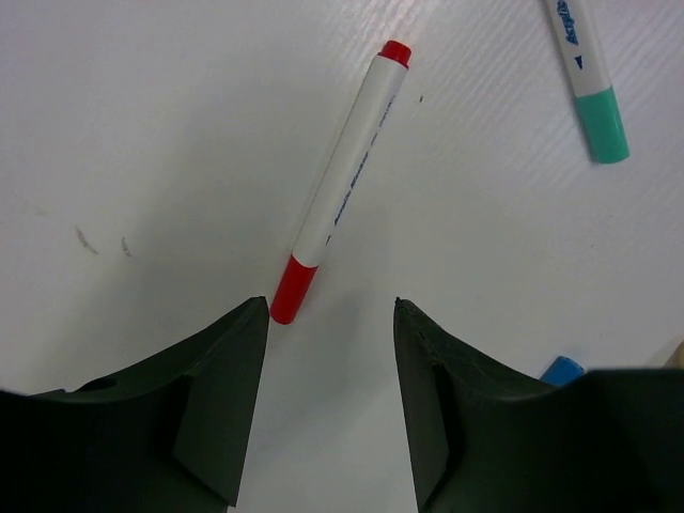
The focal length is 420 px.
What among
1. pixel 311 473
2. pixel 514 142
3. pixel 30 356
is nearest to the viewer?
pixel 514 142

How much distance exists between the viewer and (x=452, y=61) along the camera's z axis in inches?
6.27

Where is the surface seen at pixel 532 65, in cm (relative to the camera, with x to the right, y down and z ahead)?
(7.3, -7.4, 16.1)

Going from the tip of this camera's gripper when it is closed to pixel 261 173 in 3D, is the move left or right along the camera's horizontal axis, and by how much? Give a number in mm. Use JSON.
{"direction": "left", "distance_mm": 28}

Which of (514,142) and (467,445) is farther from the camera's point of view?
(514,142)

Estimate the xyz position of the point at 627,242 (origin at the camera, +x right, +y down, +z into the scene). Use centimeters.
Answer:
(12.9, -0.7, 19.0)

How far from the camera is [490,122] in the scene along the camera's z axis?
168mm

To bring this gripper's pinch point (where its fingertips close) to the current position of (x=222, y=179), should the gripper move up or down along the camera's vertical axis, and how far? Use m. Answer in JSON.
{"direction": "up", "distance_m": 0.050}

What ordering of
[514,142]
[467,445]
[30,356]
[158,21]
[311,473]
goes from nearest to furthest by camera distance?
[467,445], [158,21], [514,142], [30,356], [311,473]

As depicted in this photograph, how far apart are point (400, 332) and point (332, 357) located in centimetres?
7.5

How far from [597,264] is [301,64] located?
0.158 m

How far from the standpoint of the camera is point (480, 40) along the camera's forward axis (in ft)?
0.515

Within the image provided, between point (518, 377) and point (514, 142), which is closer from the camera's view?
point (518, 377)

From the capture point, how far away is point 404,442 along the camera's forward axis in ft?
0.741

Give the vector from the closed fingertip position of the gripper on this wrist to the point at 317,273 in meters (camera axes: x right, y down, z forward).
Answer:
(-0.006, -0.011, 0.039)

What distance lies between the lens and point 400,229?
0.182 m

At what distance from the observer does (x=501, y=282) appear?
194mm

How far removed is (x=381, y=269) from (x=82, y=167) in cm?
13.0

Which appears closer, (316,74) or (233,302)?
(316,74)

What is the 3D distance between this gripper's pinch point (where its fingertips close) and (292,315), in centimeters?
4.6

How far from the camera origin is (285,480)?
231 millimetres

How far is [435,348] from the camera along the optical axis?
9.6 centimetres

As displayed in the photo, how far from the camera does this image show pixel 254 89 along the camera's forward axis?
159mm

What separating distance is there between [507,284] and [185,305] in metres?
0.149

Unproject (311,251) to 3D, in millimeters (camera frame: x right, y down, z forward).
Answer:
(-15, -2, 183)

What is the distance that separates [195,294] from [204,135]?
70 mm
